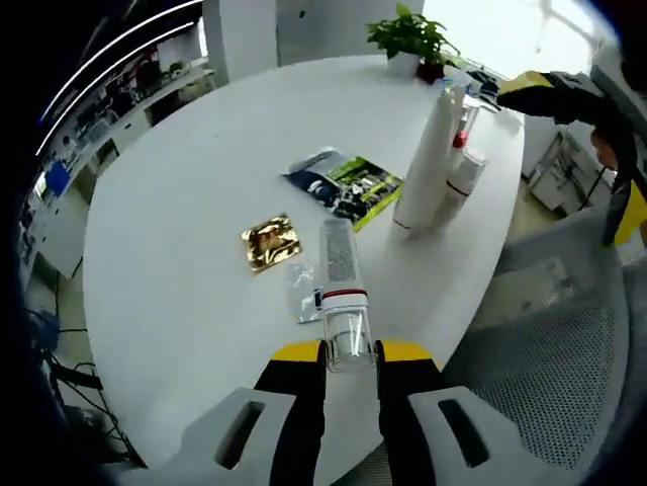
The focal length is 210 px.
### Estimate, in the real 3D scene, the distance from the green-and-blue packet @ (x=346, y=185) to the white table @ (x=182, y=233). I need it in m. Leave out the unit.
0.252

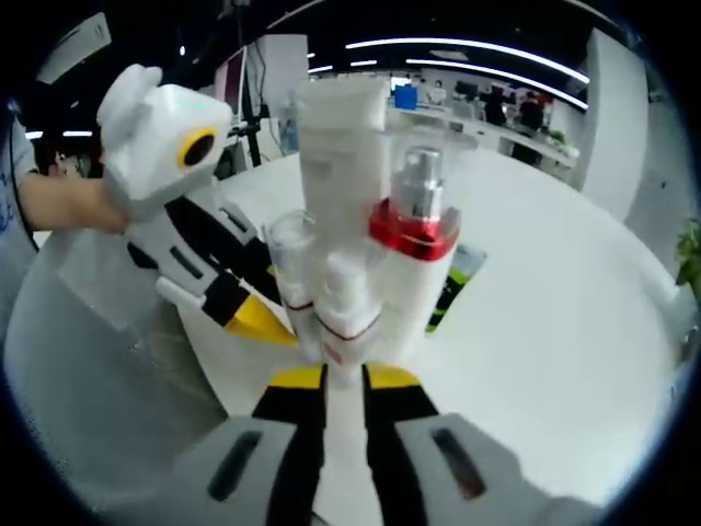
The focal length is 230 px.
### Estimate, in the real 3D scene, the distance from the small bottle @ (x=345, y=301) to the surface at (x=449, y=239). I need it in m. Leave out the unit.
0.051

